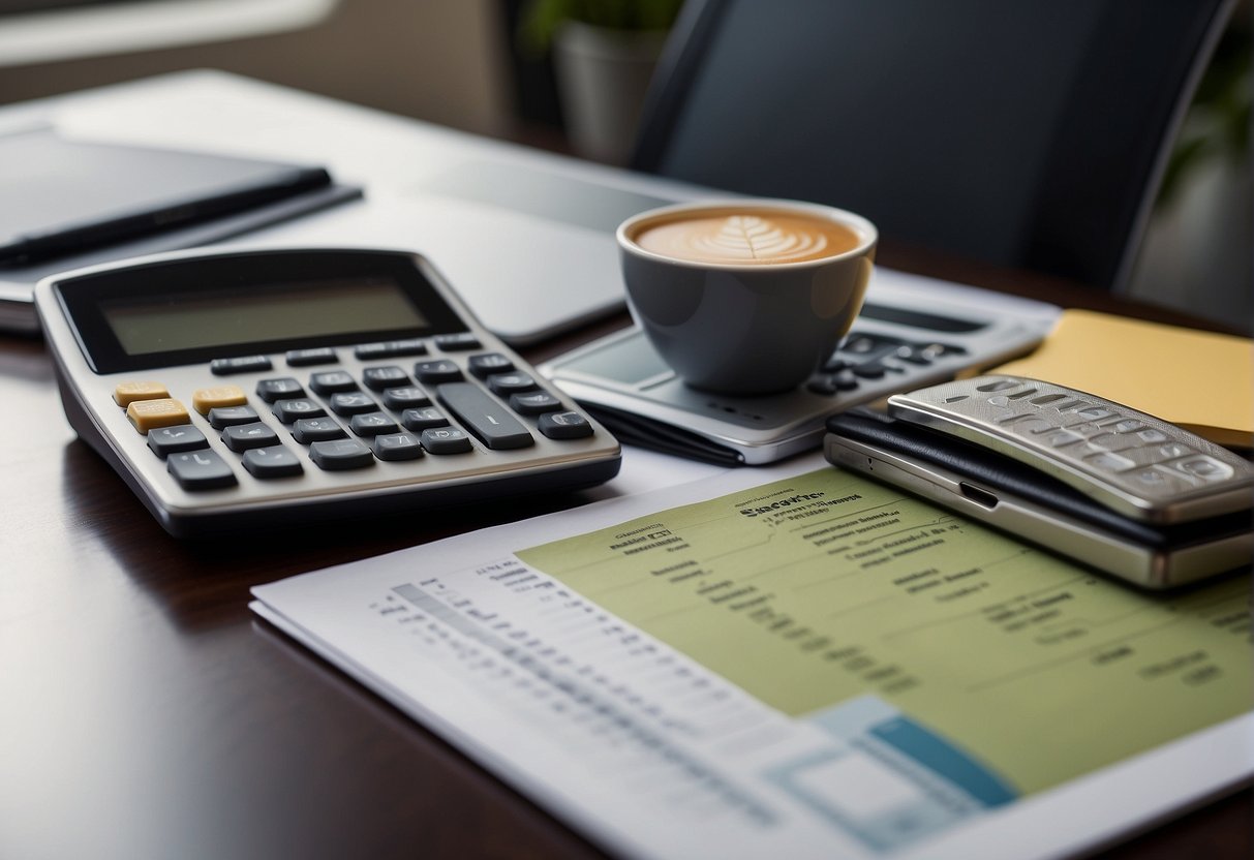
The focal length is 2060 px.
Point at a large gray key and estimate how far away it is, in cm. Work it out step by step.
Position in the image: (484, 417)
Edges: (440, 387), (527, 447)
Apparent size = √((527 - 440)² + (447 - 387)²) = 106 px
Real size ≈ 3.1 cm
Distance from the camera = focal length · real size / apparent size = 2060 · 3.1 / 106 = 60.2 cm
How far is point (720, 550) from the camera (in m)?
0.56
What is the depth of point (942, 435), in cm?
57.5
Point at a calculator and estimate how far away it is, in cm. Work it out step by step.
Position in the image: (301, 389)
Edges: (51, 348), (617, 443)
Apparent size = √((617 - 51)² + (443 - 348)²) = 574 px
Real size ≈ 17.0 cm
Distance from the camera = focal length · real size / apparent size = 2060 · 17.0 / 574 = 61.0 cm
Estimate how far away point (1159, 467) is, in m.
0.54
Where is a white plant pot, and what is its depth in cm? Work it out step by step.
Position in the image: (604, 87)
Edges: (601, 160), (605, 29)
Apparent size = √((605 - 601)² + (160 - 29)²) = 131 px
Real size ≈ 12.6 cm
Distance from the camera = focal length · real size / apparent size = 2060 · 12.6 / 131 = 198.1 cm
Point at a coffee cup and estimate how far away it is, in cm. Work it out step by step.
Position in the image: (745, 288)
Edges: (628, 290), (865, 283)
Apparent size = √((865 - 628)² + (290 - 283)²) = 237 px
Real size ≈ 7.2 cm
Distance from the camera = focal length · real size / apparent size = 2060 · 7.2 / 237 = 62.6 cm
